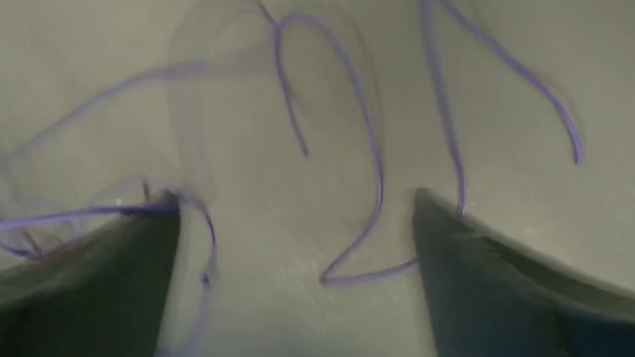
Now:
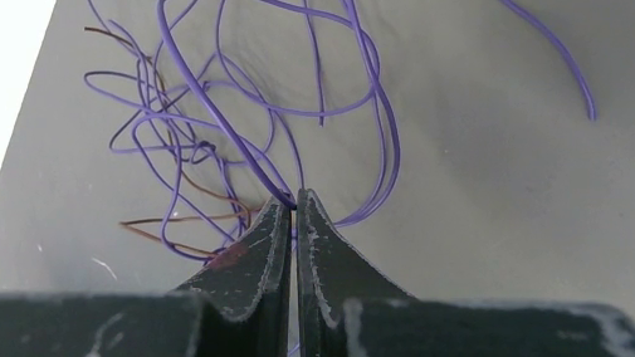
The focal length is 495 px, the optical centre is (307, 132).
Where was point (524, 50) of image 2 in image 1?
[547, 117]
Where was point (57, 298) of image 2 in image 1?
on the gripper
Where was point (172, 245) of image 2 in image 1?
hidden
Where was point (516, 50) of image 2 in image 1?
[538, 115]
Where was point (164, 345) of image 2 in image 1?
on the gripper
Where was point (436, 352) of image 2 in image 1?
on the gripper
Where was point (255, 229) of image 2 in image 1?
on the gripper
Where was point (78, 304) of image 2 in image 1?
on the gripper
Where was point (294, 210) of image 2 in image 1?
on the gripper
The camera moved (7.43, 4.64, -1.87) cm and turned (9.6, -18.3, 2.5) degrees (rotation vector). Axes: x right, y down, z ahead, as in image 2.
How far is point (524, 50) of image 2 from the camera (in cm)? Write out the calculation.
Same point in image 1: (547, 117)
Lens distortion: small
With the camera's turn undone = (547, 117) rotated by (-9.6, 18.3, -2.5) degrees = (792, 191)
Parallax in x = 792 - 524 = 268 px
Pixels from centre = 792 - 307 = 485 px
Depth = (focal length * move right - pixels from centre * move ahead) / parallax = (495 * 7.43 - 485 * (-1.87)) / 268 = (3677.85 - (-906.95)) / 268 = 4584.8 / 268 = 17.1 cm
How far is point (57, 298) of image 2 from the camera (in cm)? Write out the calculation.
Same point in image 1: it moves with the camera, so can't triangulate
Depth by eye ≈ 3.3 cm
